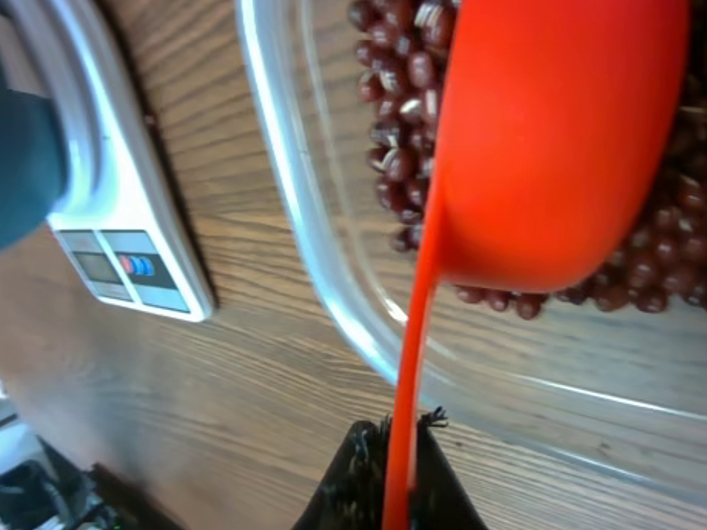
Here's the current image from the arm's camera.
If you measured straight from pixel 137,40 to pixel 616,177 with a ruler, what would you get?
About 0.25 m
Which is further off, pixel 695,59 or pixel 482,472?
Pixel 482,472
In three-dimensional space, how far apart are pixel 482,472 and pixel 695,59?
About 0.18 m
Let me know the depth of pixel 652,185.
About 0.10 m
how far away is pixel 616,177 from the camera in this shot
About 0.09 m
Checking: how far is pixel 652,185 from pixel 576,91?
About 0.03 m
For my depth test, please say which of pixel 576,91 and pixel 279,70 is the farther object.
Pixel 279,70
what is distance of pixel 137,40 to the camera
About 0.26 m
